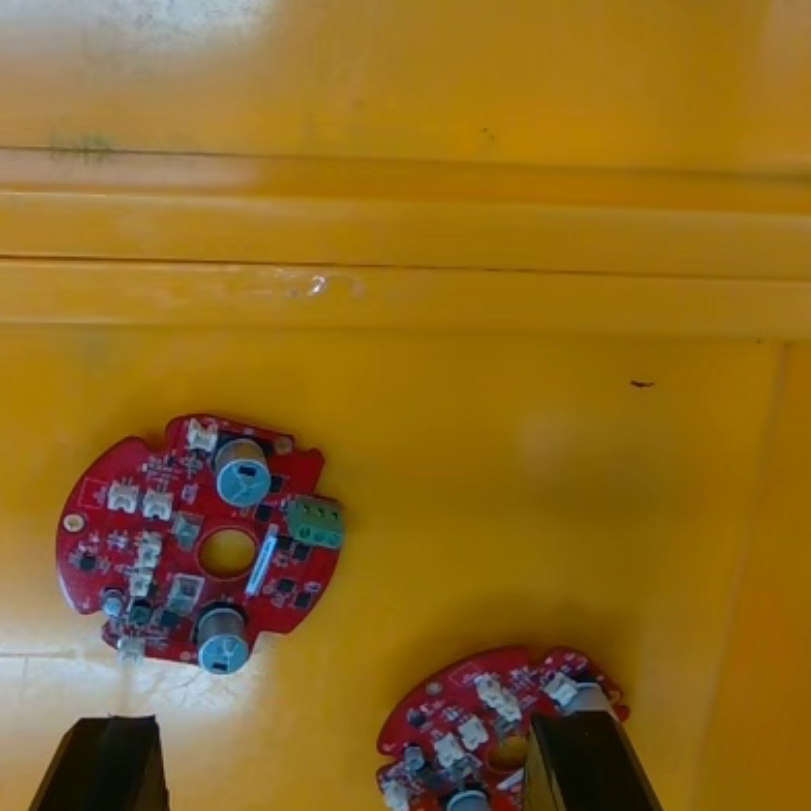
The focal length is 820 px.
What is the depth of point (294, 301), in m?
0.187
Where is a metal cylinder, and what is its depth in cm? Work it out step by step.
Location: (220, 640)
Edge pixels: (223, 609), (223, 673)
Size in pixels = 673 - 609 = 64 px
True size ≈ 2.0 cm
Depth = focal length × true size / size in pixels = 820 × 2.0 / 64 = 25.6 cm
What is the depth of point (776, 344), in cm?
26.5
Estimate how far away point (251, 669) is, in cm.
29.1
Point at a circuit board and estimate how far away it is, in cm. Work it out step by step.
Location: (137, 534)
Edge pixels: (60, 581), (325, 499)
Size in pixels = √((325 - 60)² + (581 - 499)²) = 277 px
True size ≈ 8.9 cm
Depth = focal length × true size / size in pixels = 820 × 8.9 / 277 = 26.3 cm
